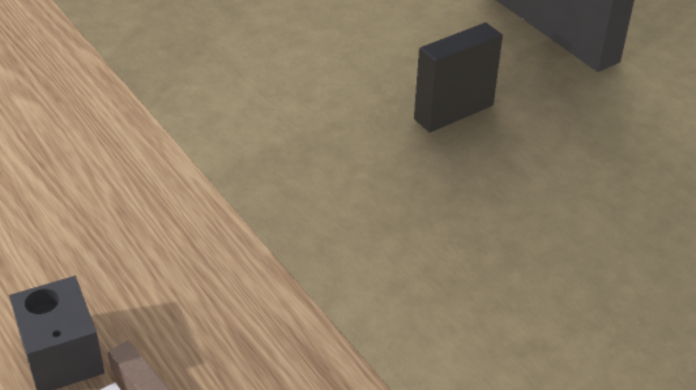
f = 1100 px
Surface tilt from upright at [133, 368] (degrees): 89
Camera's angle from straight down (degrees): 48
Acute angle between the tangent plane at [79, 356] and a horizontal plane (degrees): 90
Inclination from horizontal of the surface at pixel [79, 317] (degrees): 0
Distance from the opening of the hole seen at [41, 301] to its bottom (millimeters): 25
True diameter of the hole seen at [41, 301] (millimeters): 38
